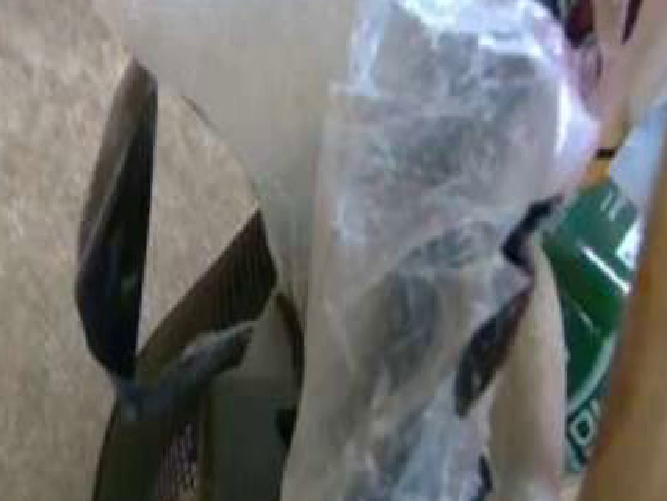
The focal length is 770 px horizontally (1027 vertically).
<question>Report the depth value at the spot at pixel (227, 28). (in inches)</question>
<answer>around 4.8in</answer>
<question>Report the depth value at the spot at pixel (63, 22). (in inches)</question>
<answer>around 19.7in</answer>
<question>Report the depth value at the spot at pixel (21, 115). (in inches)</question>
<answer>around 18.2in</answer>
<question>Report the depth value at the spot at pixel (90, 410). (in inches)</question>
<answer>around 16.3in</answer>
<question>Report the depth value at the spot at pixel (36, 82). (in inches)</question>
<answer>around 18.8in</answer>
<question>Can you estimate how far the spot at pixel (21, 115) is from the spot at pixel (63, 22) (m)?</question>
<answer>around 0.064m</answer>
